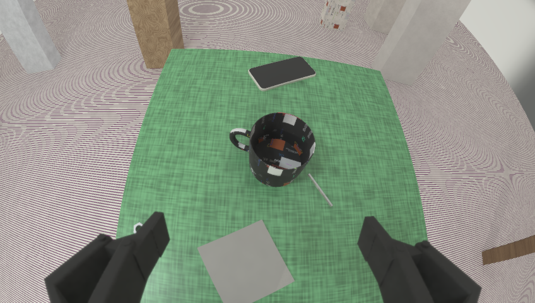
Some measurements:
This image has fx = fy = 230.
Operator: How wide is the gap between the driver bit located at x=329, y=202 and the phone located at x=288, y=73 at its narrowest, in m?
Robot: 0.197
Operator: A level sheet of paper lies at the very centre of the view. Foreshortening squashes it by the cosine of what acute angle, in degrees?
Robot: 29
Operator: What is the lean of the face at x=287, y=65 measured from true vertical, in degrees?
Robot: 90
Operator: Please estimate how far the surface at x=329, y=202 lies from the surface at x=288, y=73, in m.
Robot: 0.295
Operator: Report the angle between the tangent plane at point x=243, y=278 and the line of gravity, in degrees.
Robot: 90
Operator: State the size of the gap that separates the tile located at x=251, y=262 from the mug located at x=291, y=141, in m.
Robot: 0.057
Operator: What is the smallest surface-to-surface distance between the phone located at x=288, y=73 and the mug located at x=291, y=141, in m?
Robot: 0.117
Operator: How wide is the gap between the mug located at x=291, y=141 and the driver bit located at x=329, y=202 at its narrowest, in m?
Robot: 0.015
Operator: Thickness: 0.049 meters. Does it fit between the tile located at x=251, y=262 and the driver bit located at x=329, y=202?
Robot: Yes.
